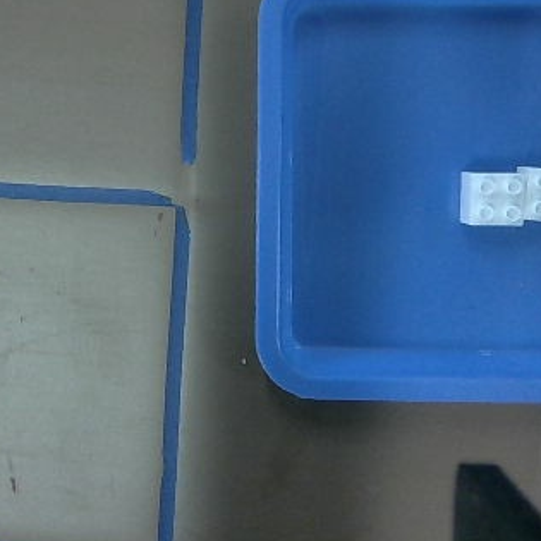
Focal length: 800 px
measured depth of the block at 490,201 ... 48.2 centimetres
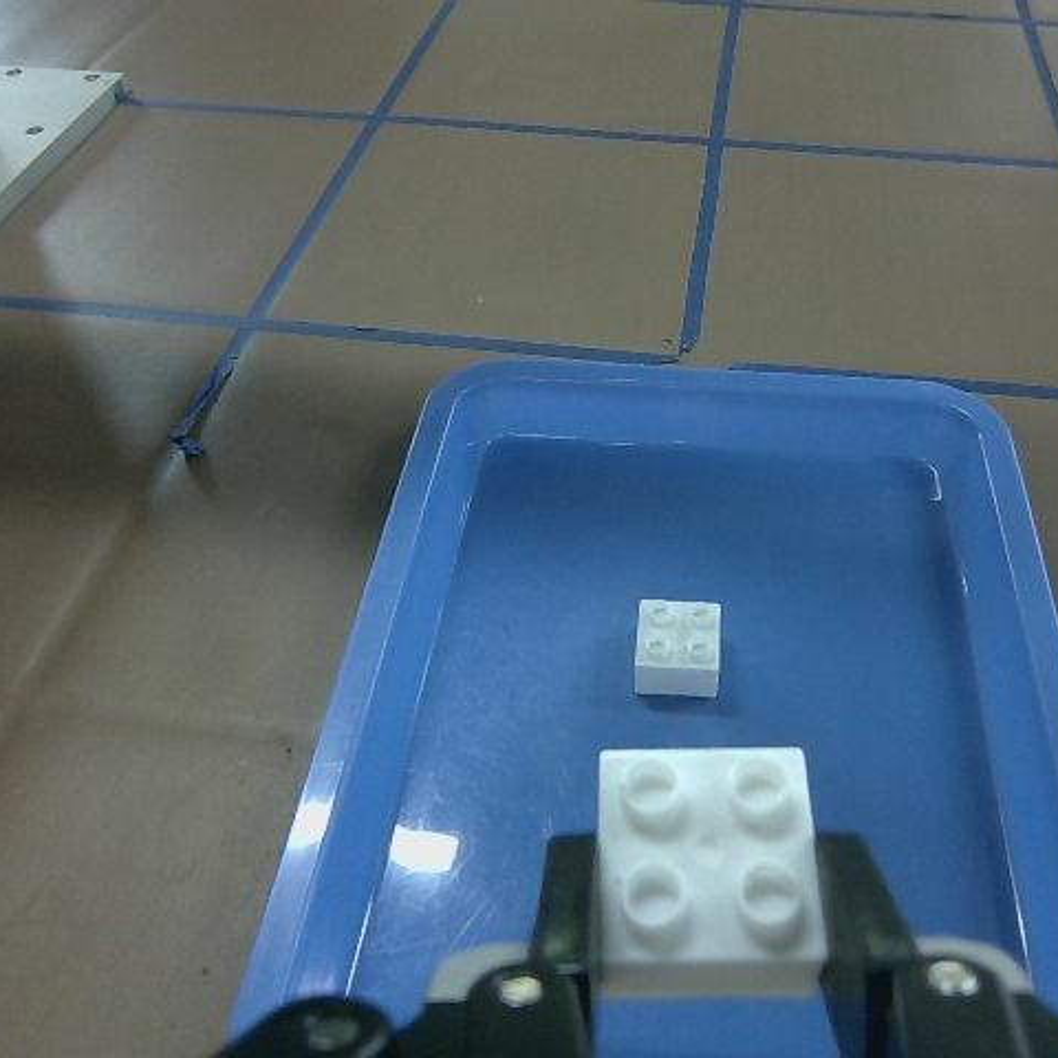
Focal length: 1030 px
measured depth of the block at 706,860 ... 14.6 centimetres
